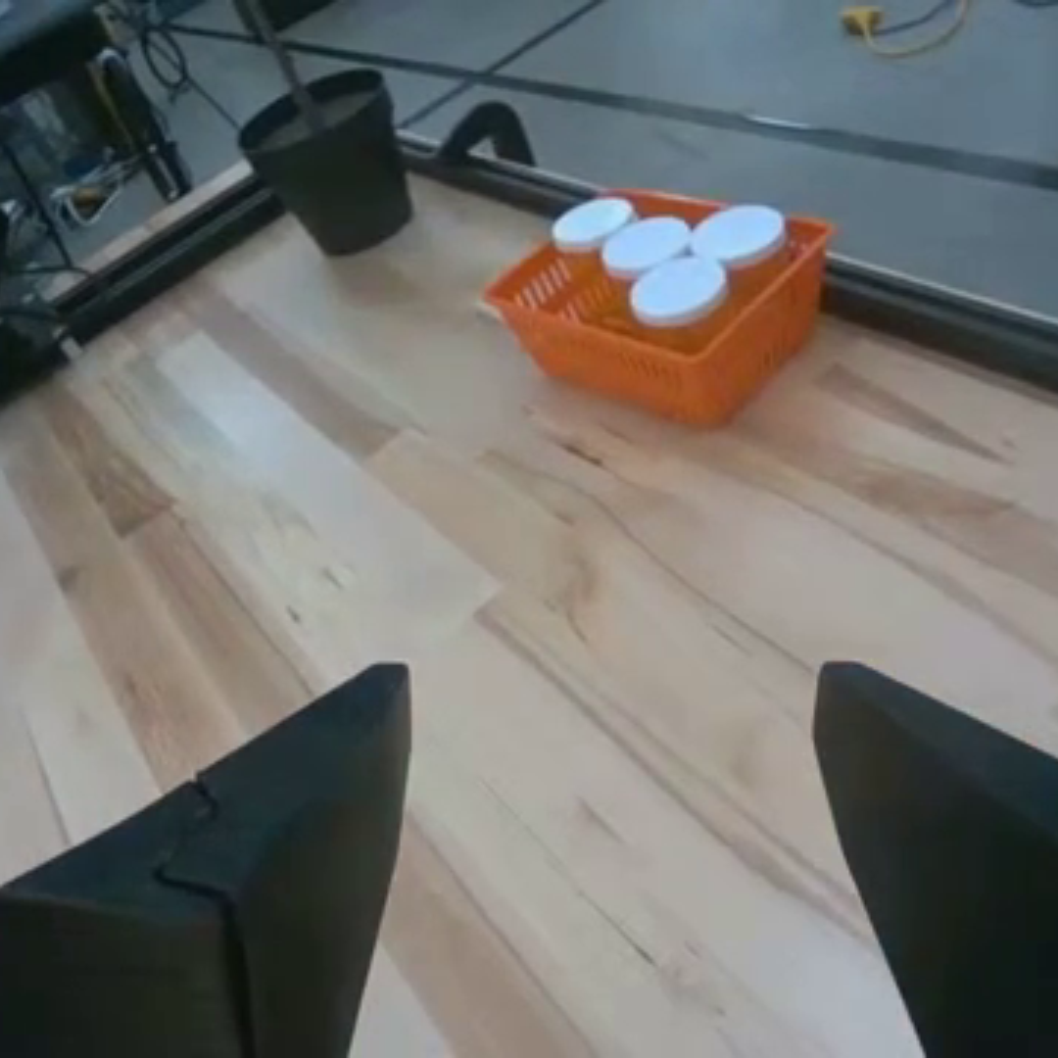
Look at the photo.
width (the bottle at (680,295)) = 42 millimeters
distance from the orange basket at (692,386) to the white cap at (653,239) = 85 millimeters
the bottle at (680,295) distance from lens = 434 millimeters
